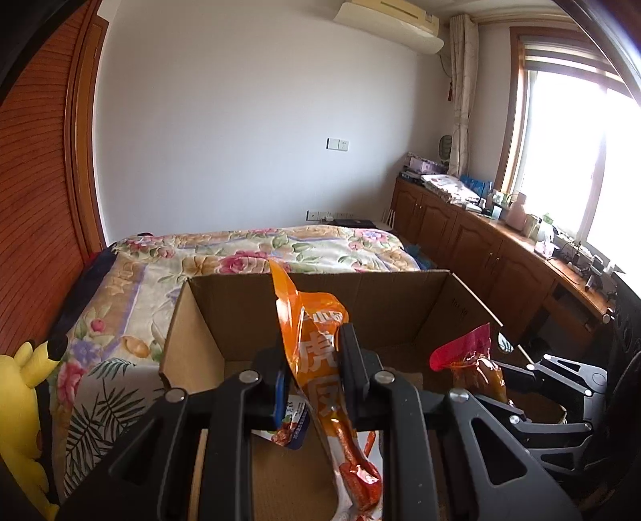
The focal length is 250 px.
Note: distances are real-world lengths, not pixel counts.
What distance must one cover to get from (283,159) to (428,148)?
131.2 cm

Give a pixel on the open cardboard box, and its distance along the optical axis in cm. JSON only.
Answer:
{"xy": [393, 304], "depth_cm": 28.2}

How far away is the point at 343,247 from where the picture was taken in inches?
45.00

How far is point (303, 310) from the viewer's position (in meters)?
0.12

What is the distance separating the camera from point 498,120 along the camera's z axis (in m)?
1.21

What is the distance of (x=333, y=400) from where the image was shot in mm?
89

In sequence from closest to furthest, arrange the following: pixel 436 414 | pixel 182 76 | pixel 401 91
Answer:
pixel 436 414, pixel 182 76, pixel 401 91

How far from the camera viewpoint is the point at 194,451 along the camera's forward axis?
0.05m

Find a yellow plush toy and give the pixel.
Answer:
(20,420)

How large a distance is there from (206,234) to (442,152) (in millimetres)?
2026

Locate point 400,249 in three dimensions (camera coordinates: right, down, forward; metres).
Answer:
(0.409, -0.082, 1.188)

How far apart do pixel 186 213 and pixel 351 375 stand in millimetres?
1960

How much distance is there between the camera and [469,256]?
1.33 metres

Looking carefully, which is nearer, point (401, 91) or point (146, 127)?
point (146, 127)

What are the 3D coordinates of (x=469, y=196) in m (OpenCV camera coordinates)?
(1.041, -0.482, 1.420)

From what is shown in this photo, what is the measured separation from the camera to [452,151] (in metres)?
1.58

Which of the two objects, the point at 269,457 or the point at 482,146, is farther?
the point at 482,146

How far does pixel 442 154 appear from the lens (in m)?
1.86

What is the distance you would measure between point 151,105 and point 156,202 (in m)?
0.76
